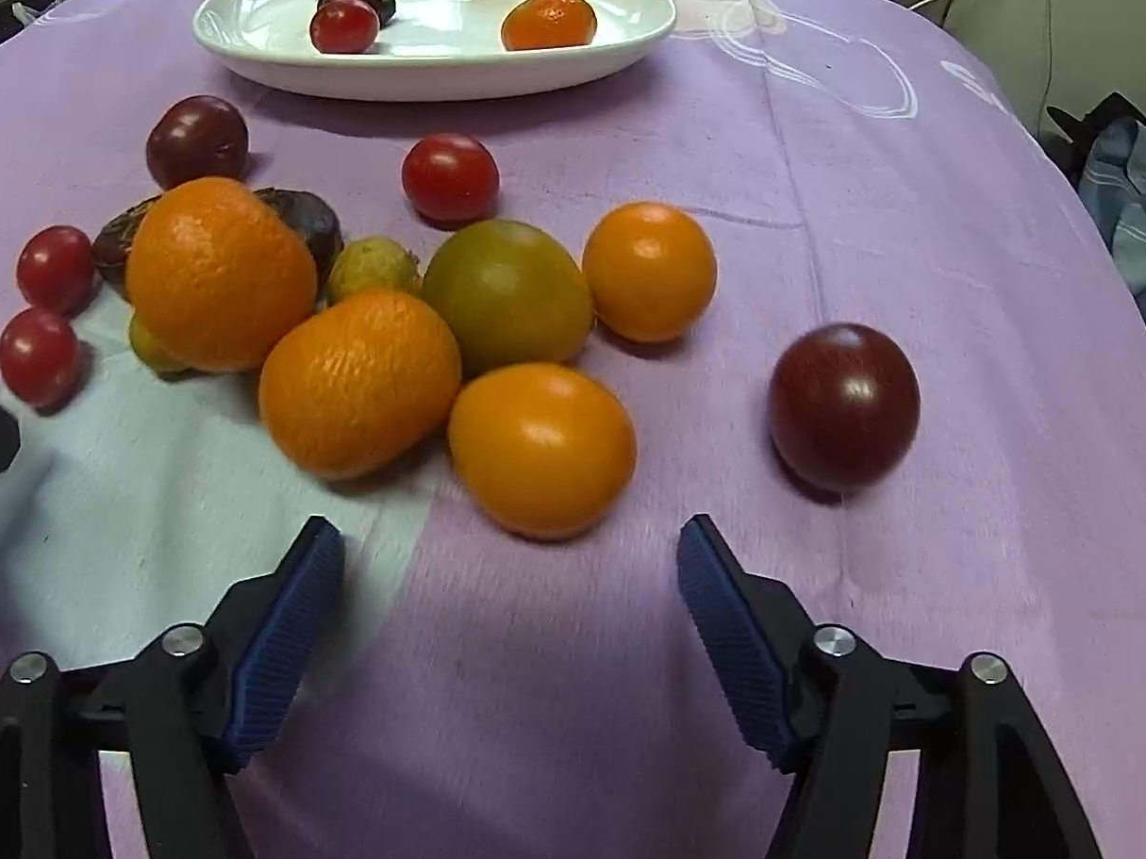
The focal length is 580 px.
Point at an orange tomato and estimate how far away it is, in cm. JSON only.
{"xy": [542, 448], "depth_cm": 10.9}
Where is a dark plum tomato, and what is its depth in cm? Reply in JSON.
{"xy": [843, 407], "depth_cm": 11.7}
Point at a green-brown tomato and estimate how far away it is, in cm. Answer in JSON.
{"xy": [509, 297], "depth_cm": 12.9}
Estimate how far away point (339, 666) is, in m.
0.107
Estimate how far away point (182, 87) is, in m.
0.244
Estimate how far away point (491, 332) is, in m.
0.129
